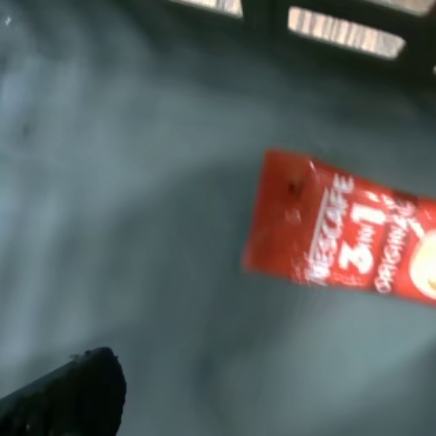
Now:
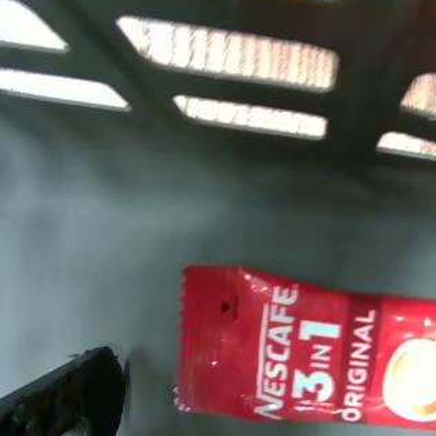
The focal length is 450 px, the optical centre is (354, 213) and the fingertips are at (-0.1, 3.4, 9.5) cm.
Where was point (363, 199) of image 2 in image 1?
[410, 117]
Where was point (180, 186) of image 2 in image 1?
[263, 90]
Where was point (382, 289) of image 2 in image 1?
[416, 194]
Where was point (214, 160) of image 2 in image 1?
[295, 69]
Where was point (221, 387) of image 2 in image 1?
[280, 252]
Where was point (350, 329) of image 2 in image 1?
[392, 218]
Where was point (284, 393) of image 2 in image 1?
[332, 264]
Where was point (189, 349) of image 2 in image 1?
[259, 218]
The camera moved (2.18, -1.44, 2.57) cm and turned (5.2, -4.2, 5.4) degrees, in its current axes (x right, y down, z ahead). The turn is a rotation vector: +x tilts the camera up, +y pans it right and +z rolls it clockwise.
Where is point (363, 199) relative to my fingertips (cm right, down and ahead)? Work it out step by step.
Same point in image 1: (410, 117)
Lens distortion: small
With the camera's turn undone = (410, 117) rotated by (-5.2, 4.2, -5.4) degrees = (435, 152)
Disparity in x = 435 - 363 = 72 px
Pixels from centre = 435 - 354 = 81 px
Depth = (focal length × move right - pixels from centre × move ahead) / disparity = (450 × 2.18 - 81 × 2.57) / 72 = (981 - 208.17) / 72 = 772.83 / 72 = 10.7 cm
Right of the camera = (x - centre x) × depth / focal length = (363 - 354) × 10.7 / 450 = 0.2 cm
Down from the camera = (y - centre y) × depth / focal length = (199 - 213) × 10.7 / 450 = -0.3 cm
From the fingertips = (right, down, depth) - fingertips = (0.2, -0.3, 10.7) - (-0.1, 3.4, 9.5) = (0.3, -3.7, 1.2) cm
Is that point where the fingertips would close? no
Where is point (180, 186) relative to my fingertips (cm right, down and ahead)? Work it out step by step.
Same point in image 1: (263, 90)
Lens distortion: small
With the camera's turn undone = (263, 90) rotated by (-5.2, 4.2, -5.4) degrees = (289, 141)
Disparity in x = 289 - 180 = 109 px
Pixels from centre = 289 - 354 = -65 px
Depth = (focal length × move right - pixels from centre × move ahead) / disparity = (450 × 2.18 - (-65) × 2.57) / 109 = (981 - (-167.05)) / 109 = 1148.05 / 109 = 10.5 cm
Right of the camera = (x - centre x) × depth / focal length = (180 - 354) × 10.5 / 450 = -4.1 cm
Down from the camera = (y - centre y) × depth / focal length = (186 - 213) × 10.5 / 450 = -0.6 cm
From the fingertips = (right, down, depth) - fingertips = (-4.1, -0.6, 10.5) - (-0.1, 3.4, 9.5) = (-4.0, -4.0, 1.0) cm
Is that point where the fingertips would close? no
